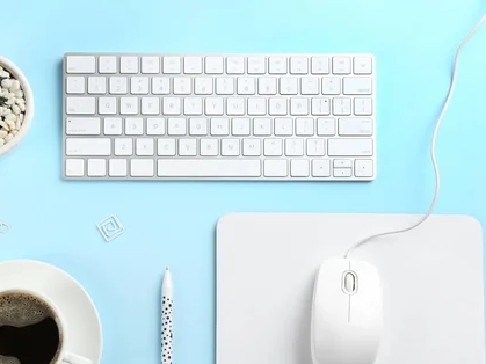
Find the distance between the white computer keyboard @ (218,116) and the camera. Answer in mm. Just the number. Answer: 841
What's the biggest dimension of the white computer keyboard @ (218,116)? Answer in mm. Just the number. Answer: 282
